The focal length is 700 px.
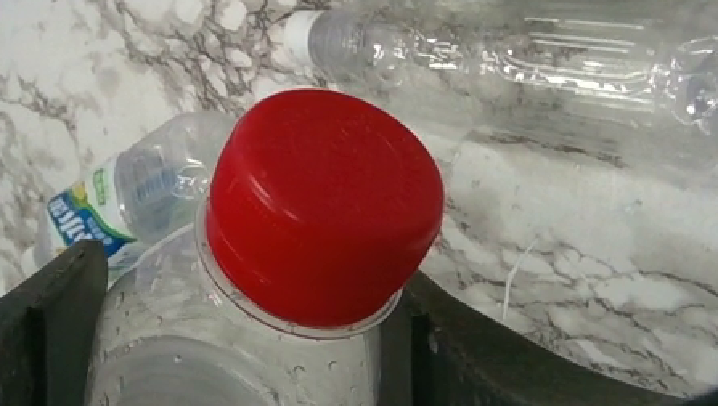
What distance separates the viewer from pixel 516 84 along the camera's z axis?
1.145ft

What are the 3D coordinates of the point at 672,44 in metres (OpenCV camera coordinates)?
(0.132, -0.069, 0.314)

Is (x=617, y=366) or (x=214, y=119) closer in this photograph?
(x=617, y=366)

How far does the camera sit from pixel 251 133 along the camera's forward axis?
0.11m

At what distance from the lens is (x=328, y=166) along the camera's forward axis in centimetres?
10.6

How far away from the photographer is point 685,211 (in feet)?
1.02

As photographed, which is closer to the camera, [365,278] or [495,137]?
[365,278]

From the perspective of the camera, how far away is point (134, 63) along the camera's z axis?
0.49m

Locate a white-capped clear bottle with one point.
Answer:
(526, 66)

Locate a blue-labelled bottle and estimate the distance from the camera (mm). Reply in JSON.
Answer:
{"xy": [116, 201], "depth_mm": 397}

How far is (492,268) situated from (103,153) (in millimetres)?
307

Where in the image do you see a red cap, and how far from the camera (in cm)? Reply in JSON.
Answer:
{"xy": [322, 201], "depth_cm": 10.1}

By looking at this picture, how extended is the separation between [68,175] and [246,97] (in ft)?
0.61

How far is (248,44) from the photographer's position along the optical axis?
440 mm

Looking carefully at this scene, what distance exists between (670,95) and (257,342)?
257mm

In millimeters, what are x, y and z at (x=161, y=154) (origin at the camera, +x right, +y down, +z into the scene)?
(-113, -27, 386)

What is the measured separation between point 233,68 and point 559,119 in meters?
0.21

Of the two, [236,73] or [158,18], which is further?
[158,18]

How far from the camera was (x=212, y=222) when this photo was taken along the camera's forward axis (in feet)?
0.36

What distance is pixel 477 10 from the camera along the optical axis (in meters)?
0.36
